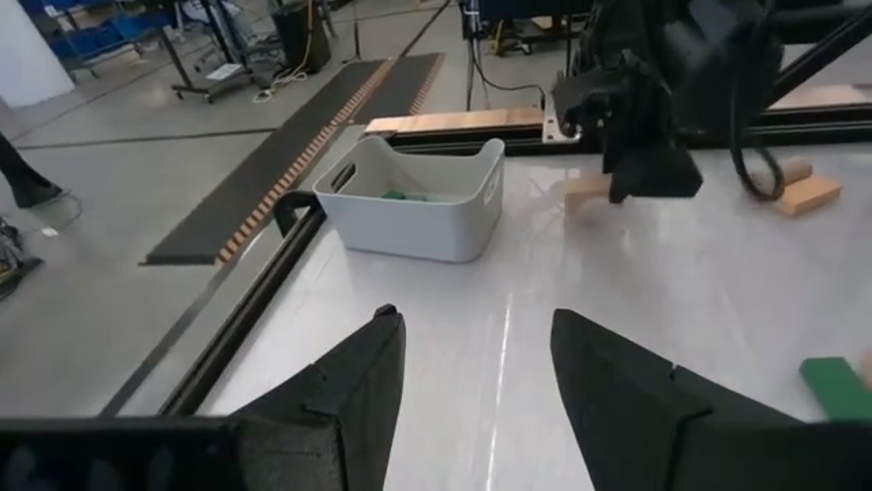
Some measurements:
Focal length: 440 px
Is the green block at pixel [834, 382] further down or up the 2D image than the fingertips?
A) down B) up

A) down

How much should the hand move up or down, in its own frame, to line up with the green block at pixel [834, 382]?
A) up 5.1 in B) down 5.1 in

B) down 5.1 in

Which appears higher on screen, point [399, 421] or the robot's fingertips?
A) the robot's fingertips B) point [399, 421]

A) the robot's fingertips

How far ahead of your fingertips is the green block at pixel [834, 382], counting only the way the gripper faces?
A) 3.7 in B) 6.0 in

B) 6.0 in

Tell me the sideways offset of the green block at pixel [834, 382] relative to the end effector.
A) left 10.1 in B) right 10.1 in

B) right 10.1 in

